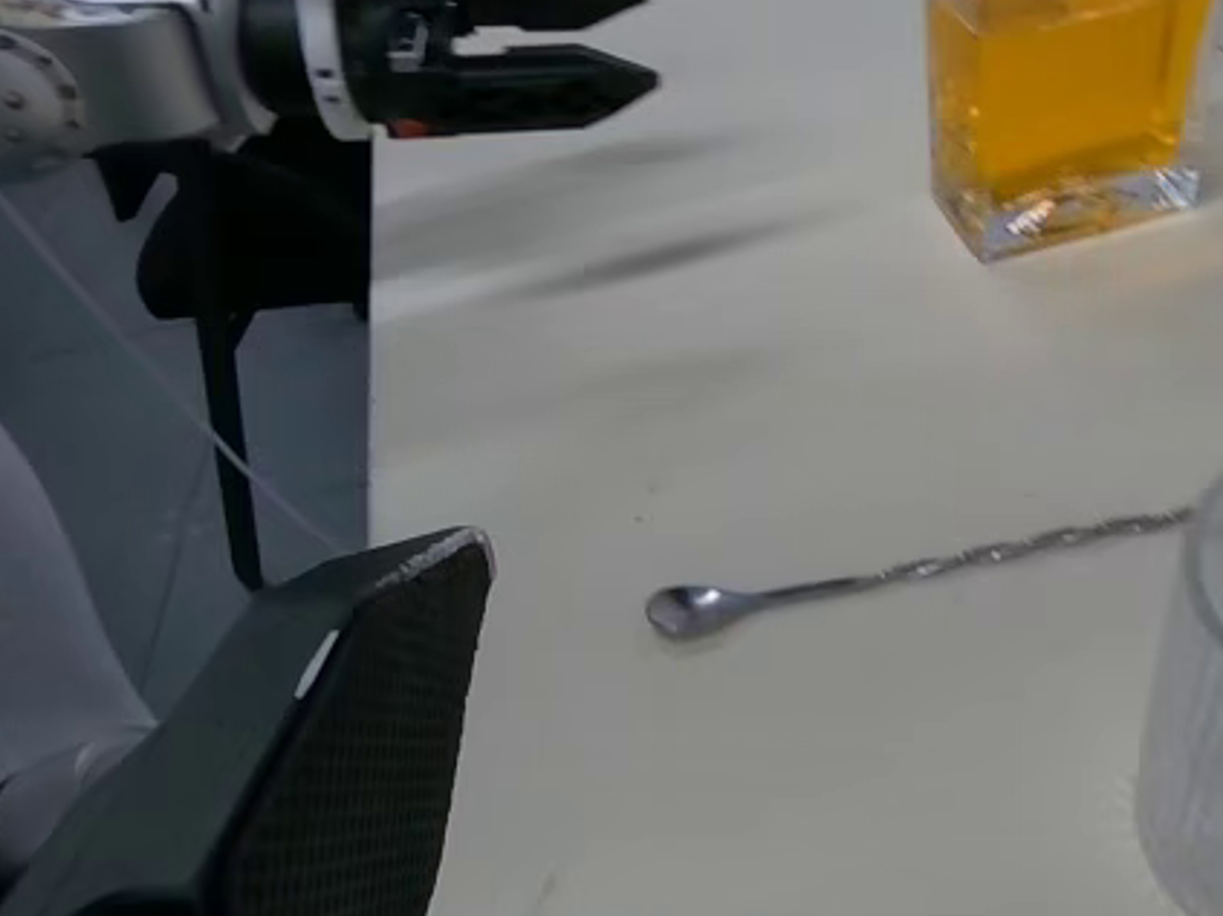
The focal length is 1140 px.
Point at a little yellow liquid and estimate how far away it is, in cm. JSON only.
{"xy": [1062, 70], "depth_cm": 37.8}
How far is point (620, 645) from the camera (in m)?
0.318
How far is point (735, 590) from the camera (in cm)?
32.8
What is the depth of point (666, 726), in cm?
29.8
